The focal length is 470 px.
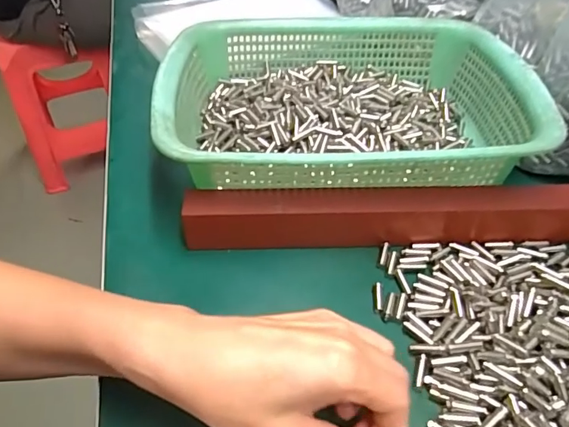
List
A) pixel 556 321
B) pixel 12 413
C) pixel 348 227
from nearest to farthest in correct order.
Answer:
pixel 556 321 → pixel 348 227 → pixel 12 413

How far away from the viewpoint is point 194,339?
0.699ft

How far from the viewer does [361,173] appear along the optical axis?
33.1 cm

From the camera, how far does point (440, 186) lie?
344mm

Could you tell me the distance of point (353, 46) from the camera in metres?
0.47

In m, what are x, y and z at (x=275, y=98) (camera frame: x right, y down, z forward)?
(-0.008, -0.102, 0.414)

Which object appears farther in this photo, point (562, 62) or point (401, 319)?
point (562, 62)

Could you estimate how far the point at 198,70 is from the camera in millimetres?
442

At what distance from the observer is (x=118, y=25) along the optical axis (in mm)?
609

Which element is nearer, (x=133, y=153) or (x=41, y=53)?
(x=133, y=153)

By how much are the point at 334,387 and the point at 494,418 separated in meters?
0.11

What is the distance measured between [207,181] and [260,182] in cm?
3.8

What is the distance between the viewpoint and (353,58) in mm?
477

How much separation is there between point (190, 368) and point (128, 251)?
6.60 inches

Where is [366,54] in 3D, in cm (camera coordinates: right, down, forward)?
(8.4, -16.3, 47.5)

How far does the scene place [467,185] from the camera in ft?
1.13

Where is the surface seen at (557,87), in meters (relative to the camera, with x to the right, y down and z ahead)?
(0.216, -0.099, 0.367)

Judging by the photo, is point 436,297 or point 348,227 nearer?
point 436,297

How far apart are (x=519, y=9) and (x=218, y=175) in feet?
1.18

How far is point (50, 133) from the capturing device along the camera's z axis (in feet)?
4.47

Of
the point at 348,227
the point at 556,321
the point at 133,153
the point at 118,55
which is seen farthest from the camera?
the point at 118,55

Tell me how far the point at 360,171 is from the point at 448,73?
0.699ft

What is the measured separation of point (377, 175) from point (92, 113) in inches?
69.08
